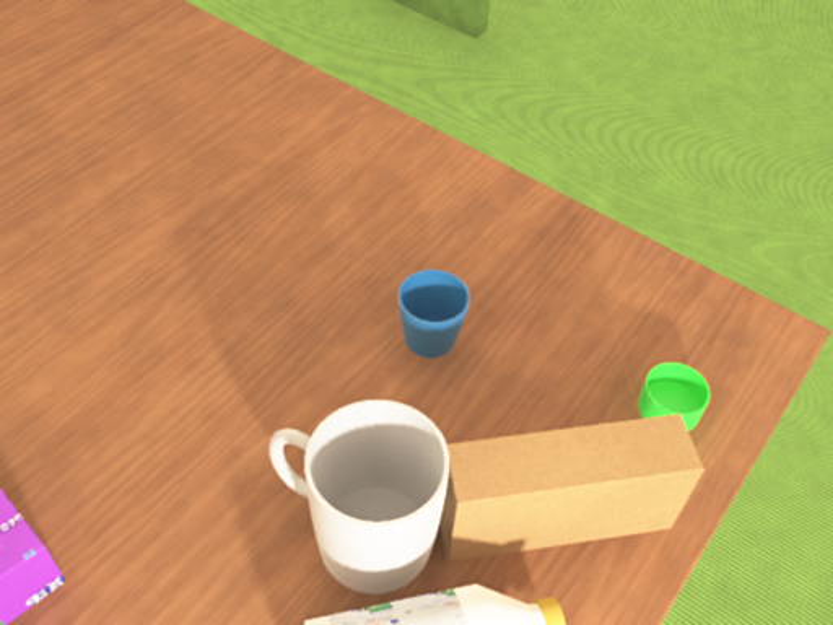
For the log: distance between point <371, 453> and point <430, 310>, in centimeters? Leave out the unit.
19
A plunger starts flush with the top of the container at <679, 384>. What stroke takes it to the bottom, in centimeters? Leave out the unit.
2
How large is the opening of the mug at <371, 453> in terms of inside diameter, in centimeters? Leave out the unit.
9
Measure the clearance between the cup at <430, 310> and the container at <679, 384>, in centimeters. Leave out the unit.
16
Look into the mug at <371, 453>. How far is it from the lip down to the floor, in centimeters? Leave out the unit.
11
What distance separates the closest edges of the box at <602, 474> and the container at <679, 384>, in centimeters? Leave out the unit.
5
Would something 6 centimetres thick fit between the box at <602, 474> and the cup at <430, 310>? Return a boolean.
true
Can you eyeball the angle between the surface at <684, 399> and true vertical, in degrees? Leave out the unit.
89
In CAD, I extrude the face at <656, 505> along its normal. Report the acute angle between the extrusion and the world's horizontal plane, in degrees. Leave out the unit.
0
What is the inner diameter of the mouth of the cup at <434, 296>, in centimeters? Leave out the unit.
6
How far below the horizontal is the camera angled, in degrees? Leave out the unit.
50
